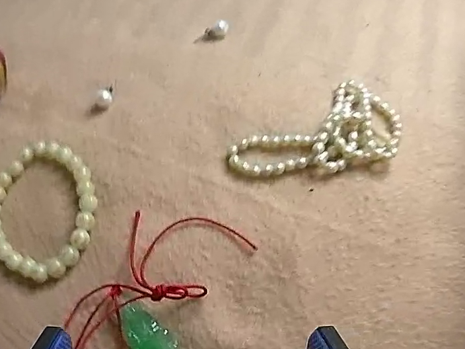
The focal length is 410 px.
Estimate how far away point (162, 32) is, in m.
0.199
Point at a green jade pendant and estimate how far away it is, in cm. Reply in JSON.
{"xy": [152, 346], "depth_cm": 13.3}
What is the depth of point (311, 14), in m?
0.189
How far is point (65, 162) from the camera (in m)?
0.169
